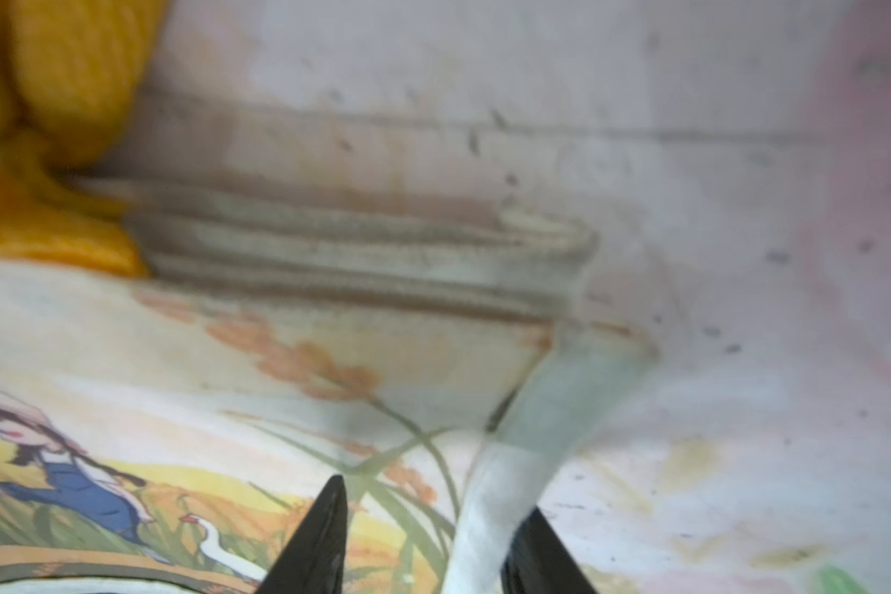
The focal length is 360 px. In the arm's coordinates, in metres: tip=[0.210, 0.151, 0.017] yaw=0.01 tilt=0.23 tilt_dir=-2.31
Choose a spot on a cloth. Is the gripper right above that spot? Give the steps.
Cloth: at (13, 100)
Where the gripper would land: (422, 470)
Offset right in the picture: about -0.062 m
Offset up in the picture: about 0.087 m
Picture right, in the arm's axes = (cos(yaw), sin(yaw)) = (cos(0.01), sin(0.01)) = (1.000, 0.010)
Picture up, in the arm's axes = (-sin(yaw), cos(yaw)) = (-0.010, 1.000)
Move = offset right * picture right + offset up * picture up = -0.062 * (1.000, 0.010) + 0.087 * (-0.010, 1.000) = (-0.063, 0.086) m
Goal = tip + move = (0.210, 0.151) + (-0.063, 0.086) = (0.147, 0.237) m
Distance to move = sqrt((-0.063)^2 + 0.086^2) = 0.107 m
Lined up (within 0.02 m)? 0.107 >= 0.02, so no
